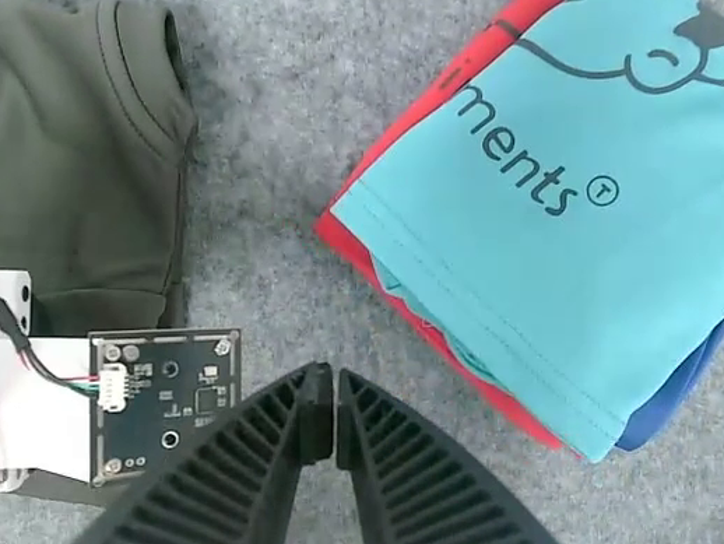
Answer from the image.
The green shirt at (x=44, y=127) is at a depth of 28 cm.
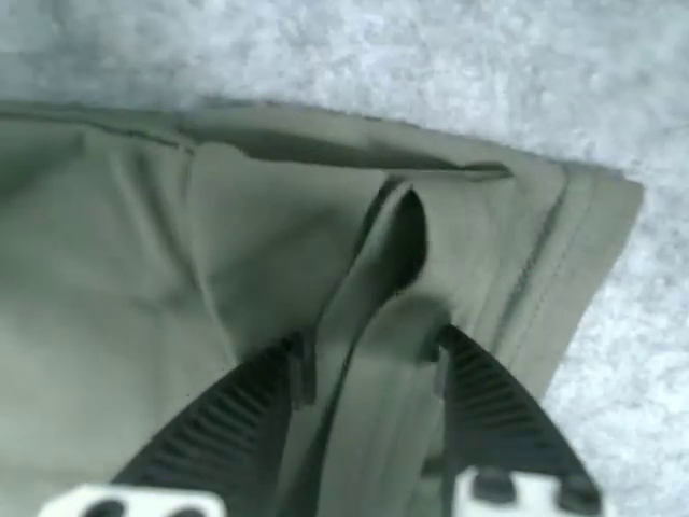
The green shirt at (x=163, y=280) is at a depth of 11 cm.
